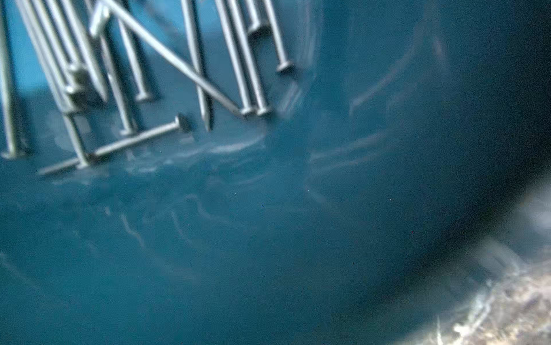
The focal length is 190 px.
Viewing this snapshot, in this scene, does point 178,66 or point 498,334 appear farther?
point 498,334

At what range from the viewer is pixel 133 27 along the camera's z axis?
62 millimetres

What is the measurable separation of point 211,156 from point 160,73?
0.103 feet

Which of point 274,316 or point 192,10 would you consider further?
point 274,316

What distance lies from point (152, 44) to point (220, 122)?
3.0 centimetres

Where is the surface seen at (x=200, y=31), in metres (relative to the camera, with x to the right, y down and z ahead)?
(-0.024, -0.042, 0.063)

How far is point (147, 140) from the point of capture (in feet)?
0.246

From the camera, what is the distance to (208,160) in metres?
0.076

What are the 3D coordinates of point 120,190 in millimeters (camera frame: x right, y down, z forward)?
(-66, 7, 81)

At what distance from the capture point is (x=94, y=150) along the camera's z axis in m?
0.076

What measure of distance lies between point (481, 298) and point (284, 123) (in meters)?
0.120

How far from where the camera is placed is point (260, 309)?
0.071 metres

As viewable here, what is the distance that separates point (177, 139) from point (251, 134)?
2.9 cm

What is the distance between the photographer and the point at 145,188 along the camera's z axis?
0.081 metres

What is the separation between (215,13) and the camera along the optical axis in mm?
62

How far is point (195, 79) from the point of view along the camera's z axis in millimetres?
65

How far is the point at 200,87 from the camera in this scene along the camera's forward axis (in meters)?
0.066

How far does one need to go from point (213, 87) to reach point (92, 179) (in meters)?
0.065

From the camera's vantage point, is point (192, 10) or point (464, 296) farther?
point (464, 296)

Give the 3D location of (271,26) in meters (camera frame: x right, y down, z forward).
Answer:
(-0.001, -0.044, 0.063)

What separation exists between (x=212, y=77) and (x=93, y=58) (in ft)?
0.130
